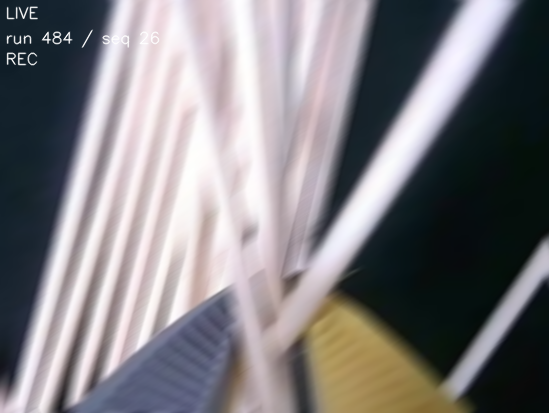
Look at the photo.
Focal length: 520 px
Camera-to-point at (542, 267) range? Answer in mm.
137
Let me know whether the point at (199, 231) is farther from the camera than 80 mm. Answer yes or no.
Yes.
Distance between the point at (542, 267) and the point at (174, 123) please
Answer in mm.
104
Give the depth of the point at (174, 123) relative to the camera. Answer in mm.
132
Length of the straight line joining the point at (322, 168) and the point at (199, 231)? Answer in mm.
37
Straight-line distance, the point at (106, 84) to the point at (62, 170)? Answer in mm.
26
